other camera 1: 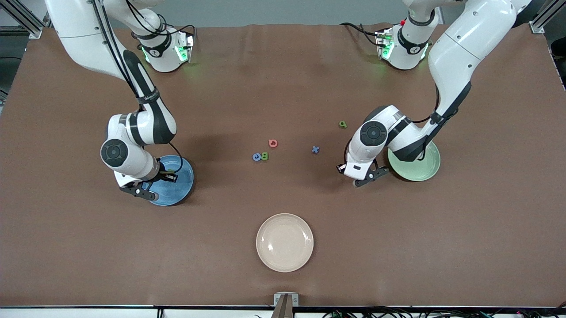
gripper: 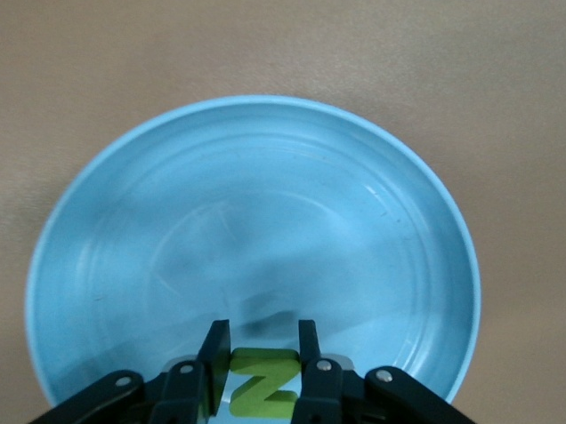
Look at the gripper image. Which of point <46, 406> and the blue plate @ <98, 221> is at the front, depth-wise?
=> the blue plate @ <98, 221>
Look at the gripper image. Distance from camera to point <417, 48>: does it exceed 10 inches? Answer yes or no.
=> no
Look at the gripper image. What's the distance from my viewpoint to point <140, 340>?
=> about 7 inches
